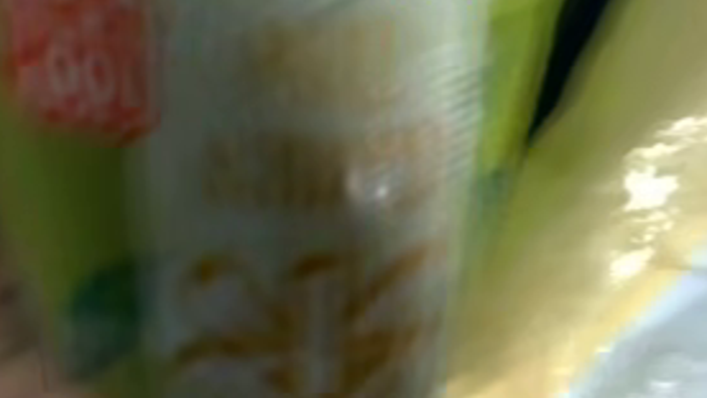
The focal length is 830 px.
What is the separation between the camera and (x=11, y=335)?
0.137m

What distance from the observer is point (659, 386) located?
0.167 metres

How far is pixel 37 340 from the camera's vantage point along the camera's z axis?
0.138 metres

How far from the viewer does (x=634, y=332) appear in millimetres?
155
